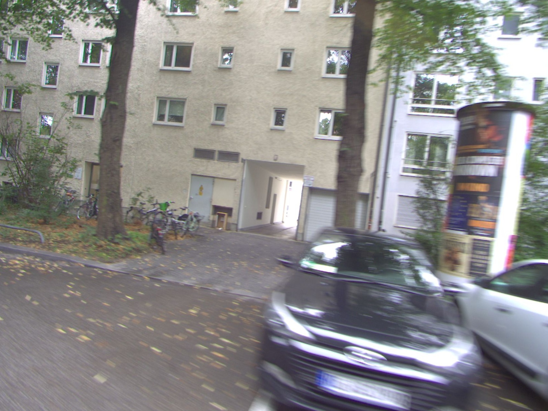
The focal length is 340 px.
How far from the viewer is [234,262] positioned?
29.7ft

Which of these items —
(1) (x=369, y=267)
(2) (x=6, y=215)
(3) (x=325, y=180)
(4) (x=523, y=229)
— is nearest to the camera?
(1) (x=369, y=267)

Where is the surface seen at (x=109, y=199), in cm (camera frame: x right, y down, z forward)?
(-416, -14, 856)

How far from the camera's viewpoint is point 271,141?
16431mm

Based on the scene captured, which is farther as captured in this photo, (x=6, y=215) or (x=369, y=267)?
(x=6, y=215)

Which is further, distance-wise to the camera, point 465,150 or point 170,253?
point 170,253

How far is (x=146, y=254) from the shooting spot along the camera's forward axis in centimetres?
858

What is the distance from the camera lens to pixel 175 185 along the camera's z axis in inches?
688

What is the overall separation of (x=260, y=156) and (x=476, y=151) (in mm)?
10779

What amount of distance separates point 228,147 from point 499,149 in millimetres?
12336

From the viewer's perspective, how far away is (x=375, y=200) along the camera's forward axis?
15207mm

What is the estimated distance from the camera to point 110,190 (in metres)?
8.60

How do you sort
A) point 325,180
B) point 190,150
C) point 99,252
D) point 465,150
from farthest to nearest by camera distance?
1. point 190,150
2. point 325,180
3. point 99,252
4. point 465,150

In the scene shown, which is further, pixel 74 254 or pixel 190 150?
pixel 190 150

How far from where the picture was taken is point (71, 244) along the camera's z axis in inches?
320

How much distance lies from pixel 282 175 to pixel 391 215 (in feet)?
31.2

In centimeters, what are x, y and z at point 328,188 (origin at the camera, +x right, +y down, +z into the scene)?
(254, -77, 1575)

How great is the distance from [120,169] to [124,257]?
2.34 metres

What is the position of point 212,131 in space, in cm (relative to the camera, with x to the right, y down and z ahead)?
(-307, -361, 1713)

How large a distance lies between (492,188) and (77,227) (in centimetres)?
1100

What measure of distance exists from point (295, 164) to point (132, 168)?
8736 millimetres

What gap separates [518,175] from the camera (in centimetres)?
670

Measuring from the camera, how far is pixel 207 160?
17.1m
